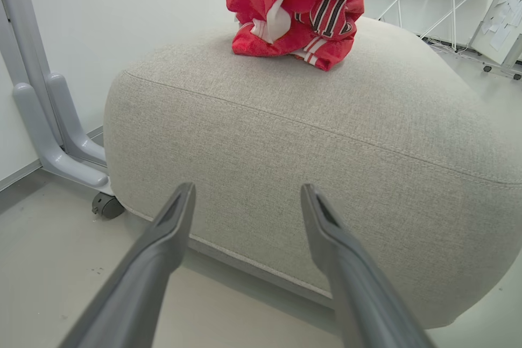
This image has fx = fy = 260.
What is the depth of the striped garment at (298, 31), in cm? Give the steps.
Real span ≈ 14.7 cm
Endpoints: (238, 31), (356, 31)
Span in pixels = 356 - 238 = 118 px
Distance from the camera = focal length × real span / span in pixels = 260 × 14.7 / 118 = 32.4 cm
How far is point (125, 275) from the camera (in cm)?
7.1
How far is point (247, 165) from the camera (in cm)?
28.7
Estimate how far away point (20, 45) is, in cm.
43.3
